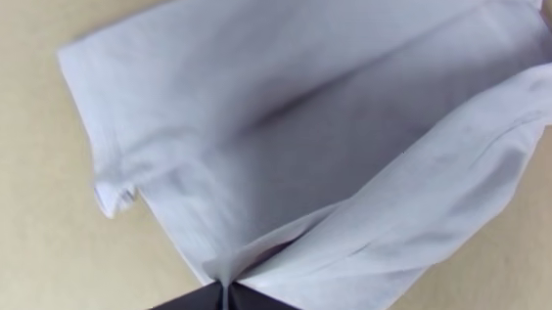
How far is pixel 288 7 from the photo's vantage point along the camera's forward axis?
0.827 ft

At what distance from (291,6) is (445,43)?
0.16 metres

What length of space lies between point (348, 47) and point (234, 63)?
93mm

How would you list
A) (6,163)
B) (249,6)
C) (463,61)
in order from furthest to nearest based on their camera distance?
(463,61) > (249,6) > (6,163)

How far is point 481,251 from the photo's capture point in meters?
0.25

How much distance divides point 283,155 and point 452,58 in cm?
20.3

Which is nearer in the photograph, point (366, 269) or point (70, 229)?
point (70, 229)

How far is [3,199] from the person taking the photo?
6.81 inches

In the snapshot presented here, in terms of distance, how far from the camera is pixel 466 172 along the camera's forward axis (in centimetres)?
25.0

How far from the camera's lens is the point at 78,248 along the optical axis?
180 mm

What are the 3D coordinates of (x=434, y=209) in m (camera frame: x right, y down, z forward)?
(0.121, 0.037, 0.234)

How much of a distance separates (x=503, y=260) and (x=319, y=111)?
22.5 centimetres

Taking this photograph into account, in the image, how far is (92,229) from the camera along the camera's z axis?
18.5cm

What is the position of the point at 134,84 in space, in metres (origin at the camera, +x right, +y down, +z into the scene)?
(-0.093, -0.050, 0.211)

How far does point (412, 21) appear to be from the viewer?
28.2cm

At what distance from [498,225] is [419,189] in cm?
11.6

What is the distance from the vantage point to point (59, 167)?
0.19 metres

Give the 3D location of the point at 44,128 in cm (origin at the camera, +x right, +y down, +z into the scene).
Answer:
(-15.4, -2.3, 19.1)

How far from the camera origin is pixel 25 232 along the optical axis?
0.567 ft

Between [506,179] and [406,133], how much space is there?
12.3 cm

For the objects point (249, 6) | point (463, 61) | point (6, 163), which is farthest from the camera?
point (463, 61)

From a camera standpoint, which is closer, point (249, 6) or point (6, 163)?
point (6, 163)

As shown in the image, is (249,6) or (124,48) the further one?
(249,6)
